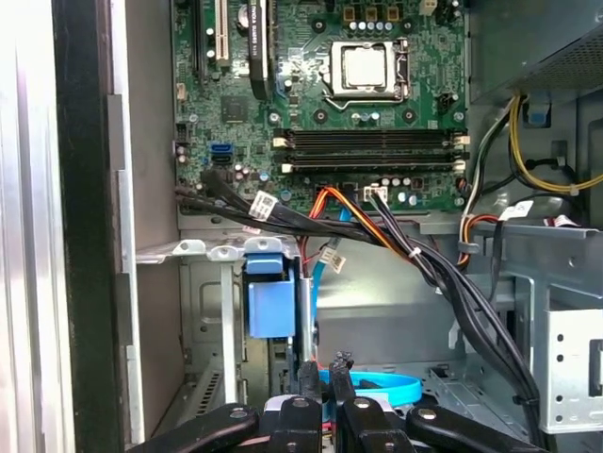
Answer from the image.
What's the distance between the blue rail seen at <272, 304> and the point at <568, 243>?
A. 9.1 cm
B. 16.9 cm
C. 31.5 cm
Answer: B
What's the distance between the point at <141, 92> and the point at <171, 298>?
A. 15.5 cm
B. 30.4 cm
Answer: A
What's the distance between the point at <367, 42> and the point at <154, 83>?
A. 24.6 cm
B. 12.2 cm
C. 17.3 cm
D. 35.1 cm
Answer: C
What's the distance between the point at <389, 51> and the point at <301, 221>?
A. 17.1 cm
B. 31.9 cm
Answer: A
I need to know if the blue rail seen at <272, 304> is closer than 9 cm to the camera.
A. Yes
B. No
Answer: B
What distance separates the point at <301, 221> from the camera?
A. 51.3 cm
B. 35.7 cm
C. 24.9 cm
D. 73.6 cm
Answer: C
